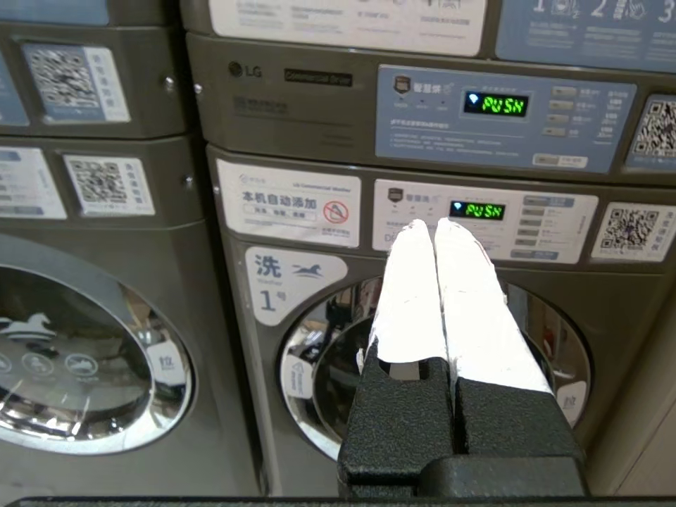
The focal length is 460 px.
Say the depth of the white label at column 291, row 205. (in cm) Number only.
60.3
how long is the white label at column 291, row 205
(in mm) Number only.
188
